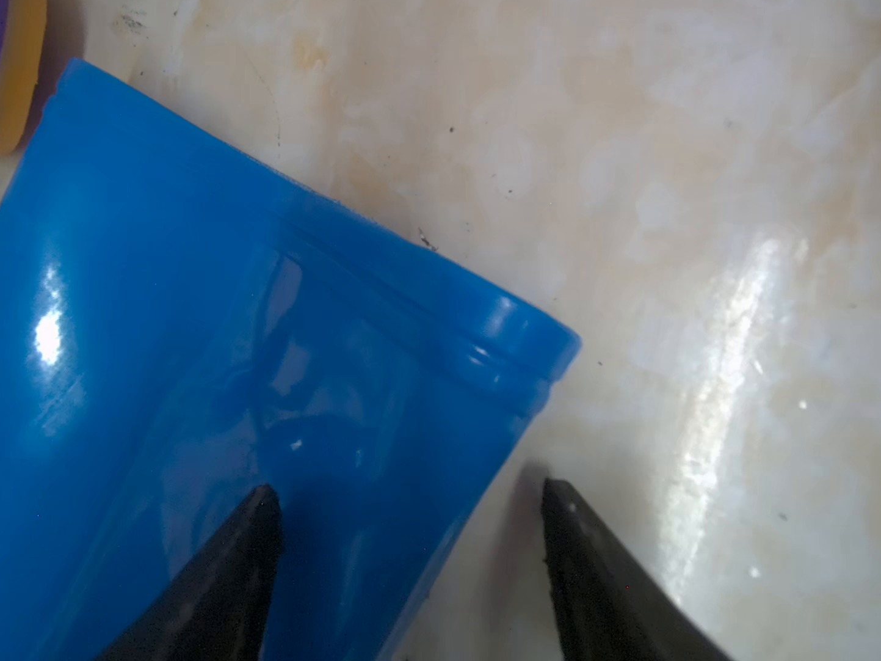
**Question:** the move, not forward, that aims the claw at the orange-yellow sole @ <19, 57>?
[1] 0.13 m to the right; 0.09 m up
[2] 0.13 m to the left; 0.09 m up
[3] 0.13 m to the left; 0.09 m down
[4] 0.13 m to the right; 0.09 m down
**Answer:** [2]

**Question:** Report the distance the orange-yellow sole @ <19, 57> lies ahead of the fingertips along the gripper's heading.
[1] 0.10 m
[2] 0.05 m
**Answer:** [1]

